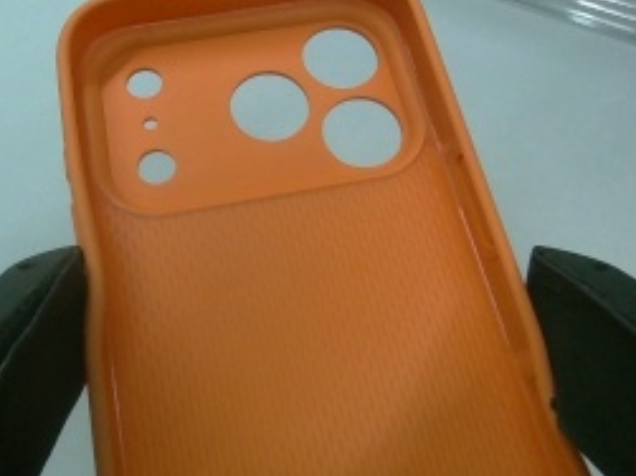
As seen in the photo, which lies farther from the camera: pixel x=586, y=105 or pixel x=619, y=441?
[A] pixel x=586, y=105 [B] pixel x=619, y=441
A
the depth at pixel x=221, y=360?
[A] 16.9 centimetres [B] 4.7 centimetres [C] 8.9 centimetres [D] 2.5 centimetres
C
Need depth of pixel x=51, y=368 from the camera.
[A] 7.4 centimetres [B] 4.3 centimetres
A
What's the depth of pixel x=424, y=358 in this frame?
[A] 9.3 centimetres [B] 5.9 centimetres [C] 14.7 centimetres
A
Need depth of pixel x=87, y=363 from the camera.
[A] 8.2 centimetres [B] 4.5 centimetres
A
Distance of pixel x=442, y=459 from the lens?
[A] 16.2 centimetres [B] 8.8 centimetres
B
